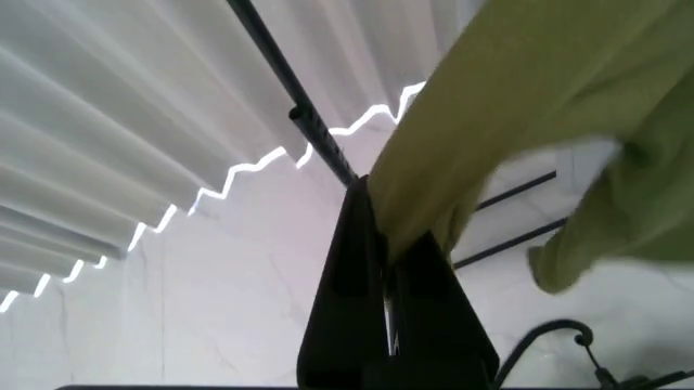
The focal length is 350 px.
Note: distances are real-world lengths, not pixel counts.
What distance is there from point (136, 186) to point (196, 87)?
20.27 inches

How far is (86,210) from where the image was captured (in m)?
1.347

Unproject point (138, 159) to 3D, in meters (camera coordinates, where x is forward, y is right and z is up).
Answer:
(1.239, -0.735, 0.134)

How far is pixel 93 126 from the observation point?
3.543 ft

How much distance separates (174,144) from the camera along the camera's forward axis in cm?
125.2

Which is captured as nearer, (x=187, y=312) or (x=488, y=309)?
(x=488, y=309)

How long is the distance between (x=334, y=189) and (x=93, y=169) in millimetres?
847

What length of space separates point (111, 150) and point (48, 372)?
99.6 centimetres

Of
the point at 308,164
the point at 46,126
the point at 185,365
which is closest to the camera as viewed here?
the point at 46,126

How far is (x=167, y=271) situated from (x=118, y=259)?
319 millimetres

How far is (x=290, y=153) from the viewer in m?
1.425

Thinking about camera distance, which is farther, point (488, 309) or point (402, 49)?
point (402, 49)

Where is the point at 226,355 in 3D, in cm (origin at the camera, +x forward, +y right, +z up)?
(117.3, -39.8, -53.5)

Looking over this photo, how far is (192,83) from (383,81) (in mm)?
649

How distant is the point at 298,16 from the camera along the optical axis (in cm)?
100.9

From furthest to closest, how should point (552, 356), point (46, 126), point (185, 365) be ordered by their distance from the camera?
point (185, 365) > point (46, 126) > point (552, 356)

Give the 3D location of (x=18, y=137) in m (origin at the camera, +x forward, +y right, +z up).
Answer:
(1.021, -0.962, 0.179)

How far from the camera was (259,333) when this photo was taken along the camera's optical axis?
1.171m

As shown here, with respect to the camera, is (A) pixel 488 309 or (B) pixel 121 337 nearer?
(A) pixel 488 309

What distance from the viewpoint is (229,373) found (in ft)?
3.742

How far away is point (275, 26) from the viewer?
1.014 m

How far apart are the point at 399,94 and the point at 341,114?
24.0 cm

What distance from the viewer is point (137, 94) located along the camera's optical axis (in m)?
1.056
